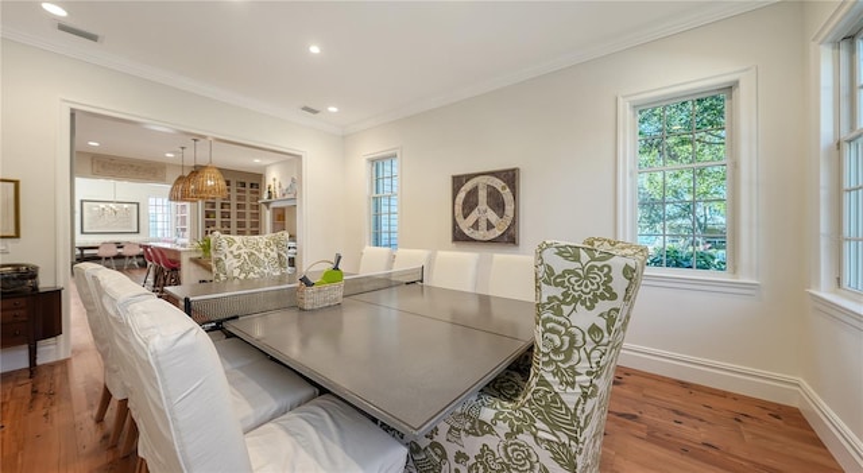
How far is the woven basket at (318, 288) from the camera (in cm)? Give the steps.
Opposite edges: (321, 260), (321, 308)
True span ~ 27.7 cm
Span in pixels = 308 - 260 = 48 px
Focal length ~ 320 px
Distance = focal length * true span / span in pixels = 320 * 27.7 / 48 = 184.7 cm
